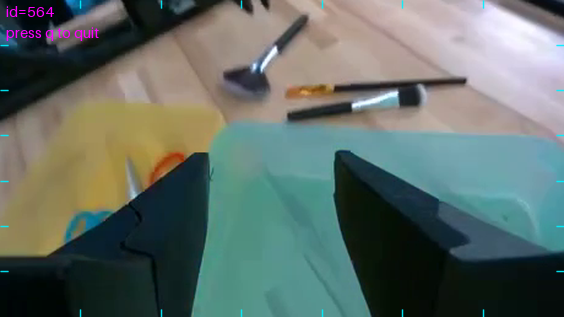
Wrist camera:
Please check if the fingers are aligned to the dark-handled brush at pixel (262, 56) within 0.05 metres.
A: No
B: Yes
A: No
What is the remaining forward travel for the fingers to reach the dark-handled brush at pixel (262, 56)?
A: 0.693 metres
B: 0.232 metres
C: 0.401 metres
C: 0.401 metres
